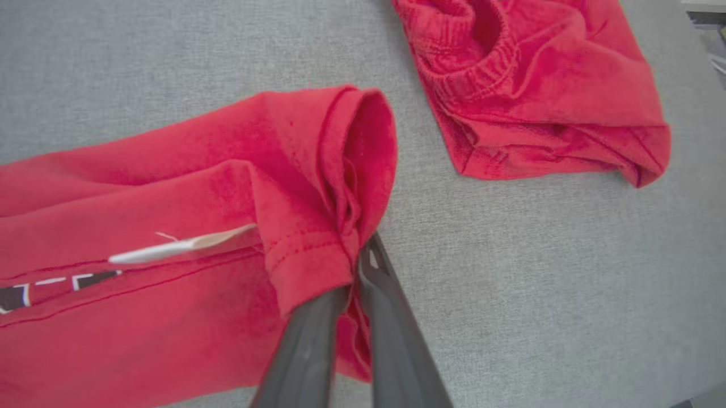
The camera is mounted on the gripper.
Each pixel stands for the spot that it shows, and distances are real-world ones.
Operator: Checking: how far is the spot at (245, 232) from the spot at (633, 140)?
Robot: 204 millimetres
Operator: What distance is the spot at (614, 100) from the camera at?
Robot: 132 millimetres
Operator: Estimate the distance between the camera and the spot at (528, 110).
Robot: 142 millimetres
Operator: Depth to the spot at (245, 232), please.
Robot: 128 millimetres
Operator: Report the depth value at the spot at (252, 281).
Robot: 130 millimetres
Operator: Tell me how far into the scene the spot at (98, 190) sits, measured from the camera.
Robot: 132 millimetres
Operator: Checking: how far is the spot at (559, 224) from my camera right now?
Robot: 164 millimetres
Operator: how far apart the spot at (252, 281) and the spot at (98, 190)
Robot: 89 millimetres
